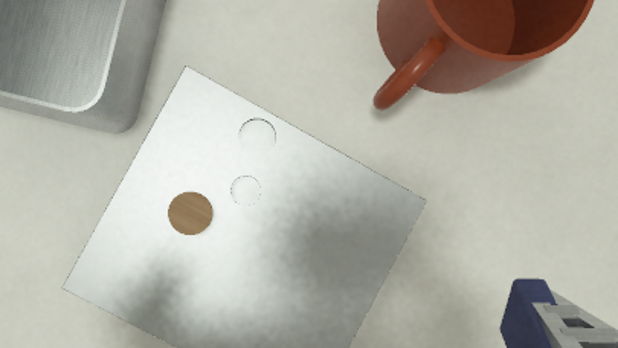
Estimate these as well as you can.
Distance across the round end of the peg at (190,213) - 1.0 inches
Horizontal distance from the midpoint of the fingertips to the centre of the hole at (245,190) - 1.0 inches
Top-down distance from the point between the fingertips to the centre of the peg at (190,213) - 1.3 inches
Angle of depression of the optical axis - 83 degrees
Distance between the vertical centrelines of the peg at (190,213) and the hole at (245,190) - 1.3 inches
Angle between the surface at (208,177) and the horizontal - 0 degrees
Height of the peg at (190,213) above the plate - 0.3 inches
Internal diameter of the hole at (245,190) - 0.7 inches
